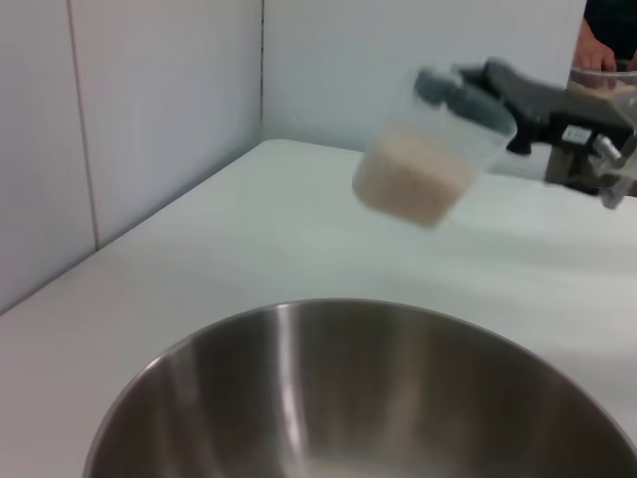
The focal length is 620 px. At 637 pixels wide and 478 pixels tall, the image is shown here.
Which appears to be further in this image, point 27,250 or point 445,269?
point 445,269

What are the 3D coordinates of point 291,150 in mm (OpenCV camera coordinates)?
(-36, -119, 835)

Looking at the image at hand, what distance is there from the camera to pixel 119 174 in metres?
0.584

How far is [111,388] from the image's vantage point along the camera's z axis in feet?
1.341

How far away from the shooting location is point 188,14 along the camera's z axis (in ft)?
2.142

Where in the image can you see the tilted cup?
(428, 154)

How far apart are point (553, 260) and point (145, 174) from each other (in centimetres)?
40.6

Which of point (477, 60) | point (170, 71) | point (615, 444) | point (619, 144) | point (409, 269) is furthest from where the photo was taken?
point (477, 60)

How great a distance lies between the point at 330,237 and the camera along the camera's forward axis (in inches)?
24.24

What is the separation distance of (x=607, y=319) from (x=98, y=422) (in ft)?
1.285

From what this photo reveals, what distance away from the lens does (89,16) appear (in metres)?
0.506

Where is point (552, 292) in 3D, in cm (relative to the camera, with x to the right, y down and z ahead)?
(20.2, 4.7, 54.5)

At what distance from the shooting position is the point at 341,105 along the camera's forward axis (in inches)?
33.49

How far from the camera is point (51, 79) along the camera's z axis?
479mm

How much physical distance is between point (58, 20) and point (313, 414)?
35.0 cm

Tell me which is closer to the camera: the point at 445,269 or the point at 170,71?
the point at 445,269

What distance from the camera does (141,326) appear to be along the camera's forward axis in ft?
1.541

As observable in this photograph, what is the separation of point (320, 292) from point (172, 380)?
23.9 centimetres
